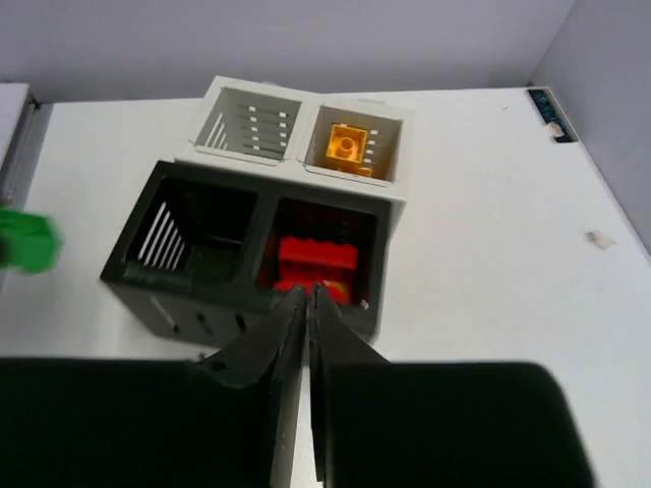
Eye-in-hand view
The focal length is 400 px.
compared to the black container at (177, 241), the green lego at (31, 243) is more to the left in this shot.
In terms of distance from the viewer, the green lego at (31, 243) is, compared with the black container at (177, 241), closer.
